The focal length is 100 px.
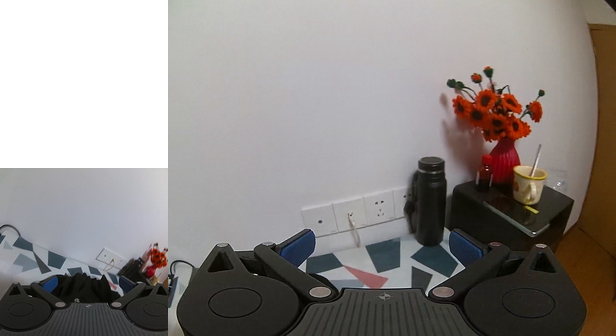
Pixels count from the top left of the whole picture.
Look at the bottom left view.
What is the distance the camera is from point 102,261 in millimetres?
657

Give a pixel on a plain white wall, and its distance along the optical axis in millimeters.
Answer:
(88, 213), 454 millimeters

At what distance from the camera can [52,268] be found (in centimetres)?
40.6

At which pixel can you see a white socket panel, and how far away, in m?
(110, 259), 0.668 m

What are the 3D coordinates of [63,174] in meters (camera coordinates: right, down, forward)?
(-0.098, -0.343, 0.316)

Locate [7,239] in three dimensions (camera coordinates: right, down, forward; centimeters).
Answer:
(-35.9, -6.2, 34.2)

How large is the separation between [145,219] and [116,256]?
361 millimetres

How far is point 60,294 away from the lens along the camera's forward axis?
286 mm

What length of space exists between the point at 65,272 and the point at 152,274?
31.42 inches

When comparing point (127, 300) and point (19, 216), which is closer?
point (127, 300)

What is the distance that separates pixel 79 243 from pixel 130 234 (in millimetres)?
357

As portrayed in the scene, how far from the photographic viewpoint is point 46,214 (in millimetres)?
402

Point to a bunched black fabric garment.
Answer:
(86,290)

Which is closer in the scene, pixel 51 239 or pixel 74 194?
pixel 74 194

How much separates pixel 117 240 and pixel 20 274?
1.851ft

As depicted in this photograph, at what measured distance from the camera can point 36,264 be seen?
366mm

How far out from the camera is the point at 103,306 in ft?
0.191

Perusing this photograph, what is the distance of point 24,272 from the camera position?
0.294 m

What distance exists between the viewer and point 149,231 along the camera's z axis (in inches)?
24.93

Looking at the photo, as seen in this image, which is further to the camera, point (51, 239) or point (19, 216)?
point (51, 239)
